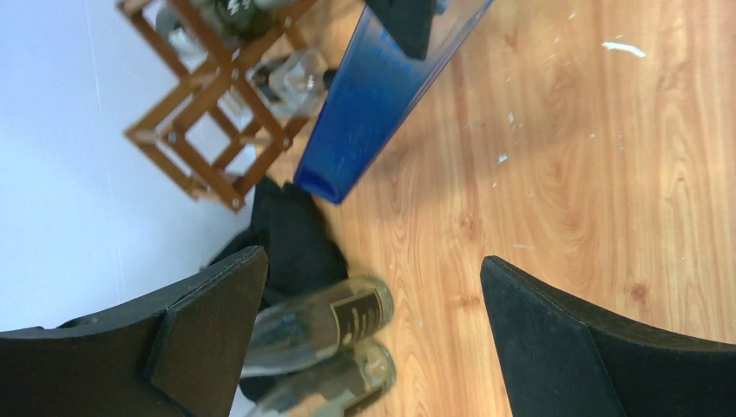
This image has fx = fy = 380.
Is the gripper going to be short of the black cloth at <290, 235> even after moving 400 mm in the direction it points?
no

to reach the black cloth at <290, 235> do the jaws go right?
no

